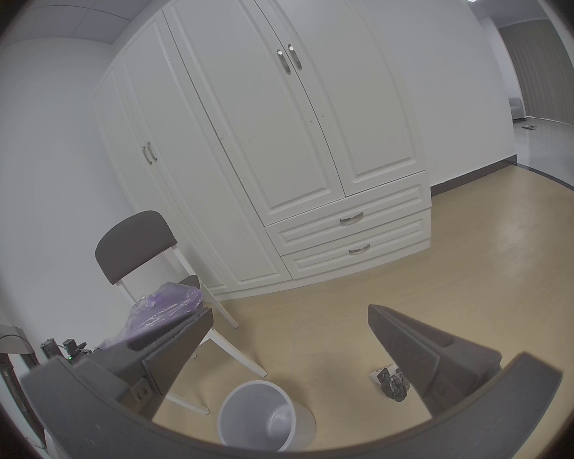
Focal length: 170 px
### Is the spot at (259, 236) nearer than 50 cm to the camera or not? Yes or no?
no

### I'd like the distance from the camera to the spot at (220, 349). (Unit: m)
About 0.784 m from the camera.

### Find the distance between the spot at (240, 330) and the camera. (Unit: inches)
Estimated at 33.9 in.

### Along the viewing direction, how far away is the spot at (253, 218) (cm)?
That's 79.9 cm.

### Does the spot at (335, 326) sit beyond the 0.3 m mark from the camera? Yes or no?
yes

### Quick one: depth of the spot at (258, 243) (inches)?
Somewhere near 34.0 in.

